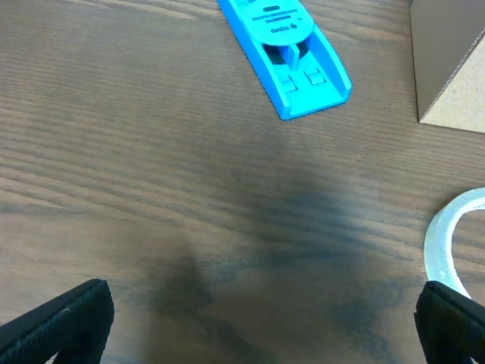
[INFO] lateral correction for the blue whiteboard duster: Right by 2.5 centimeters
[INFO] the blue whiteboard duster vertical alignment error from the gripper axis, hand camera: Up by 4.4 centimeters
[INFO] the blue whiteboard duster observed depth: 23.5 centimeters
